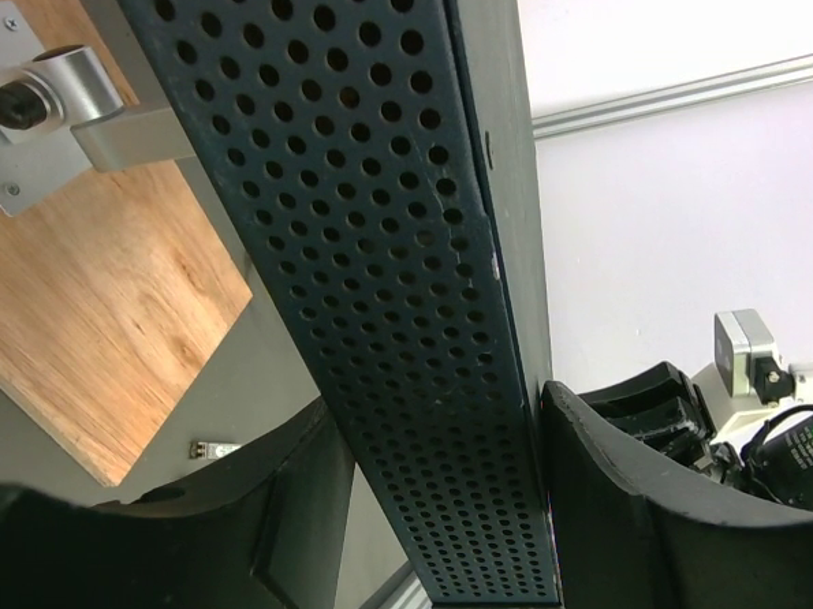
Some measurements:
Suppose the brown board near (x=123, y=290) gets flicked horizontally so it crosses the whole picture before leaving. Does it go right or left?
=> Right
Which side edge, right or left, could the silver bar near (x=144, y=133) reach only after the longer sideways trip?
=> Right
